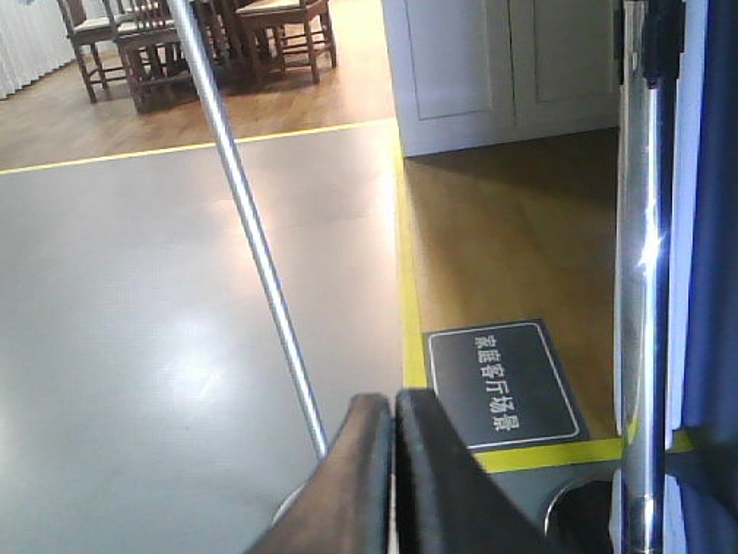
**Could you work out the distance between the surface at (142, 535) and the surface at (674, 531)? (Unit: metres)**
0.92 metres

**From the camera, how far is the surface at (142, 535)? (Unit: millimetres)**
1363 millimetres

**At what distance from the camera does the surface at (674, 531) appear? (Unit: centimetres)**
109 centimetres

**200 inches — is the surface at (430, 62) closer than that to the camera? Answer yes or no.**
yes

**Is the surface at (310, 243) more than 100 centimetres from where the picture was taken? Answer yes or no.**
yes

